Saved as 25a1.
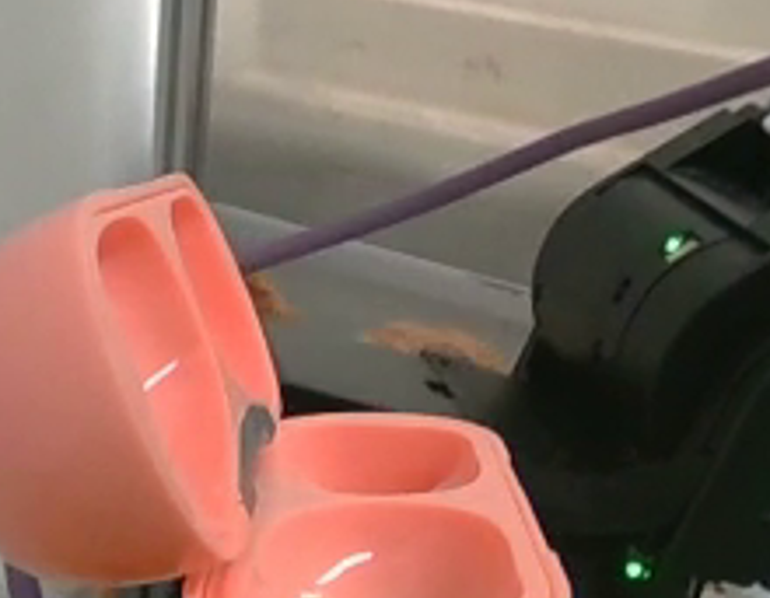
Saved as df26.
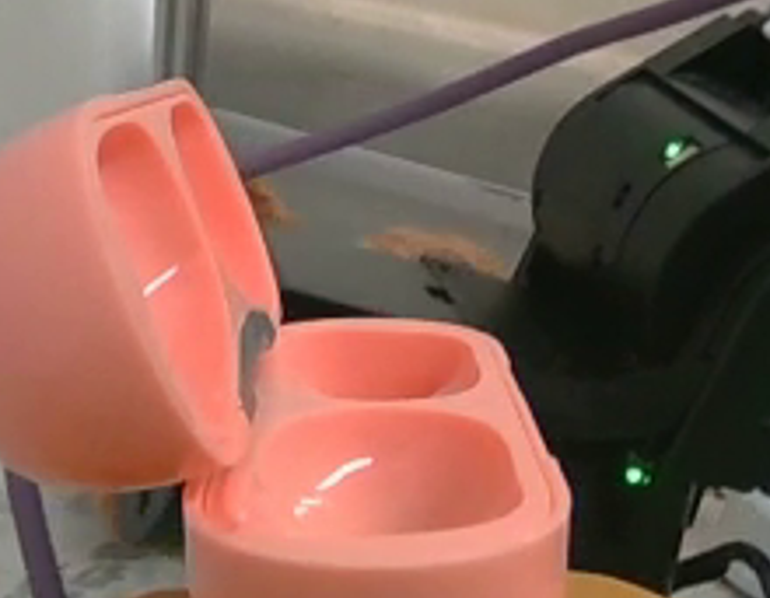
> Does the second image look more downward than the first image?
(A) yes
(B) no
A
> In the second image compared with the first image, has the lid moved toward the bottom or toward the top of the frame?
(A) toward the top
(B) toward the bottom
A
